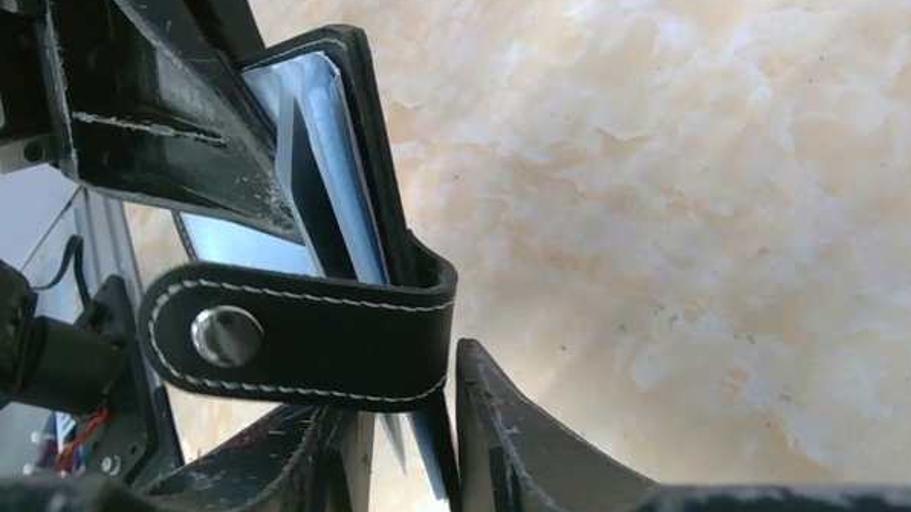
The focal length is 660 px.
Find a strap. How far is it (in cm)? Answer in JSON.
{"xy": [263, 335], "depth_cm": 9.1}
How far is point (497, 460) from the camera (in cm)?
8.5
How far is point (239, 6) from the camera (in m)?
0.194
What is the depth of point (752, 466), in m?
0.209
